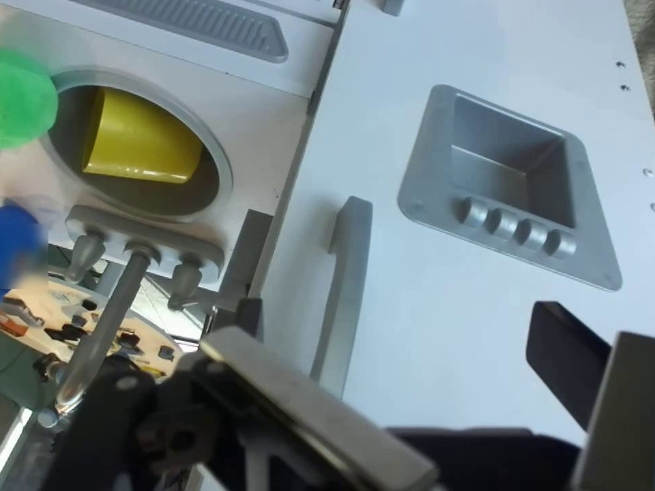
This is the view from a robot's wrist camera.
Input: Hey, which is nearer the camera, point [497, 52] or point [332, 158]? Answer in a sentence.
Output: Looking at point [497, 52] and point [332, 158], what sits nearer the lens is point [332, 158].
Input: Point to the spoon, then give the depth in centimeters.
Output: I can't find the spoon in this picture.
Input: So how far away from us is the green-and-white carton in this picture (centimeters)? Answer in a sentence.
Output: The camera can't see the green-and-white carton from here.
Input: Does the gap between the lens and the yellow cup exceed 30 cm? (Y/N)
Output: Y
